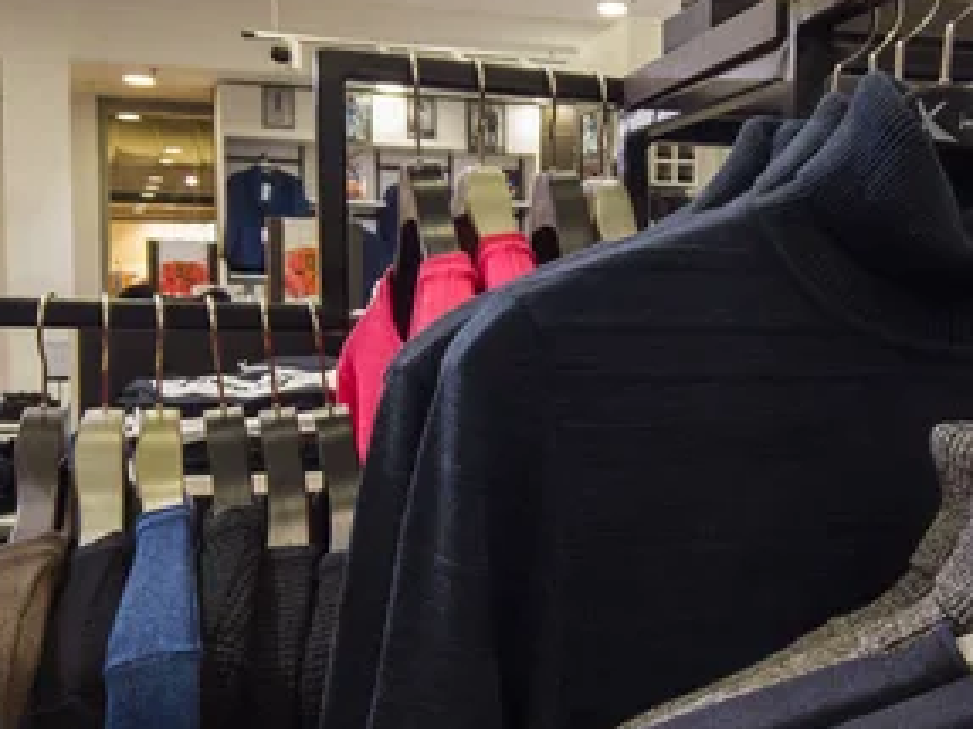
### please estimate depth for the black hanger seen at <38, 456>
About 146.9 centimeters from the camera.

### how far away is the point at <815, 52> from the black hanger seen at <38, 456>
Around 65.4 centimeters, point to point.

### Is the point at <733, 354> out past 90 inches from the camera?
no

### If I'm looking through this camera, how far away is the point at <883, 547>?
It's roughly 118.7 centimeters from the lens.

